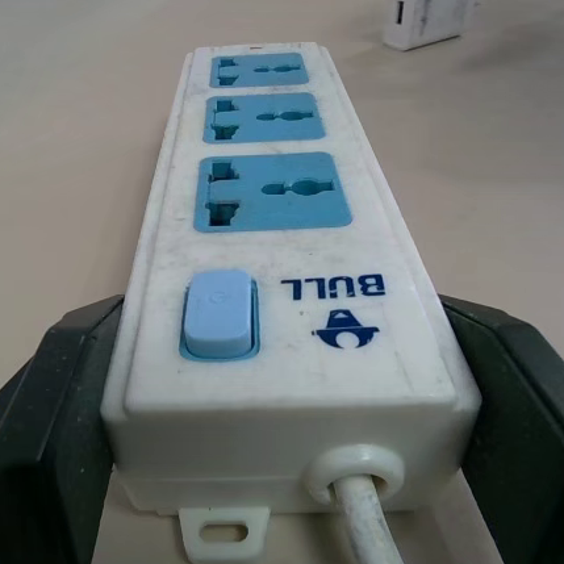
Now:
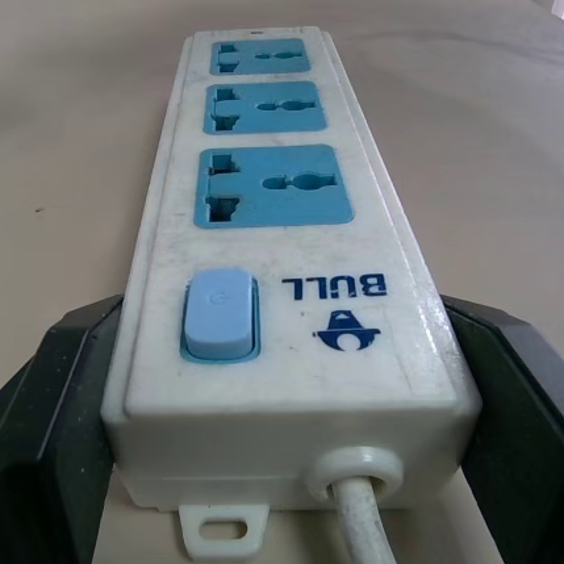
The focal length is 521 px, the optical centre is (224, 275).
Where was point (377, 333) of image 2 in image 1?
moved
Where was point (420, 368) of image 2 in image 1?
moved
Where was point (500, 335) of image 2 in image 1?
on the gripper
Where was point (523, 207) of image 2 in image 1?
out of view
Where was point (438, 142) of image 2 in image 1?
out of view
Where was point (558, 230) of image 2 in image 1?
out of view
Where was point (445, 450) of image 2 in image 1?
on the gripper
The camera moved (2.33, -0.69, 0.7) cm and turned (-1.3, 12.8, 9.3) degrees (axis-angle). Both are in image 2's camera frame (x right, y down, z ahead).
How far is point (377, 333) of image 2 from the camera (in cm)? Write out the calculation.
Same point in image 1: it moved, so can't triangulate
Depth ≈ 8.4 cm
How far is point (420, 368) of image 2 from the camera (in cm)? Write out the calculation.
Same point in image 1: it moved, so can't triangulate
Depth ≈ 7.8 cm
